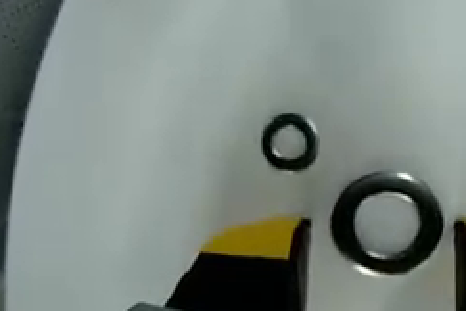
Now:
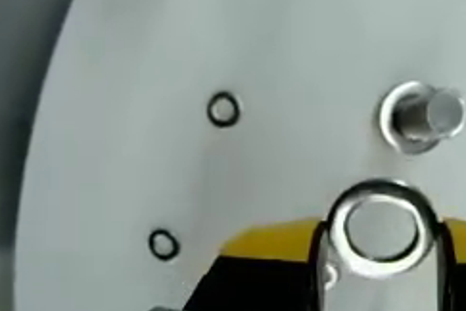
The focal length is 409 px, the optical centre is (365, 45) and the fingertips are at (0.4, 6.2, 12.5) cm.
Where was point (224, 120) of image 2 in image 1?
[291, 159]
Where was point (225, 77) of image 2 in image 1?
[290, 95]
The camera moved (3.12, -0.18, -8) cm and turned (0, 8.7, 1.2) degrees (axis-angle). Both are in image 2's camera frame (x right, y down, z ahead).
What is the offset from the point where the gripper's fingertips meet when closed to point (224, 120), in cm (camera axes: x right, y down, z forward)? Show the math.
In image 1: (291, 159)
Lens distortion: small
Without the rotation = (291, 159) rotated by (0, -8.7, -1.2) degrees = (227, 166)
Shift in y = 166 − 120 = 46 px
Pixels from centre = 166 − 45 = 121 px
Depth = (focal length × move down − pixels from centre × move ahead) / shift = (409 × (-0.18) − 121 × (-8)) / 46 = (-73.62 − (-968)) / 46 = 894.38 / 46 = 19.4 cm
Right of the camera ≈ -7.0 cm
Down from the camera ≈ 3.8 cm
Offset = (right, down, depth) − fingertips = (-7.0, 3.8, 19.4) − (0.4, 6.2, 12.5) = (-7.4, -2.4, 6.9) cm
If I closed now, would that point be between the fingertips? no
